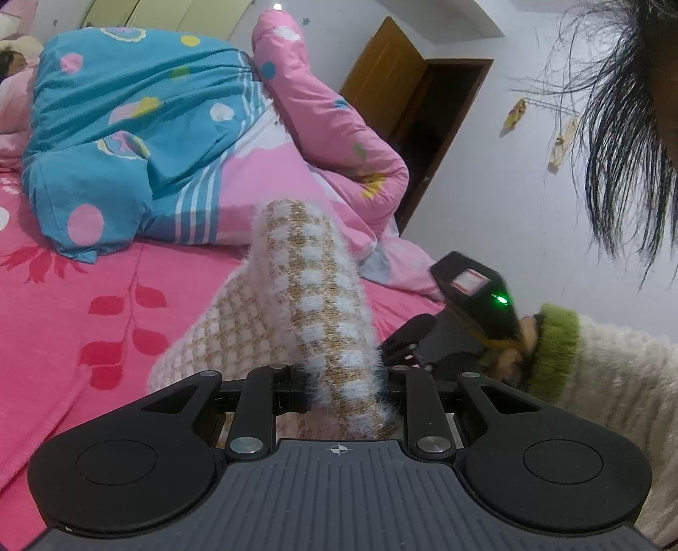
checking depth order, point [338, 110] or point [445, 155] nearer the camera?
Answer: point [338, 110]
Need the camera-distance difference: point [519, 184] minus point [402, 360].
Answer: 120.9 cm
Distance, point [519, 184] to point [345, 467]?
Answer: 186.6 cm
Tell me by how much point [589, 298] is farther from the camera than point [345, 467].
Answer: 106.7 cm
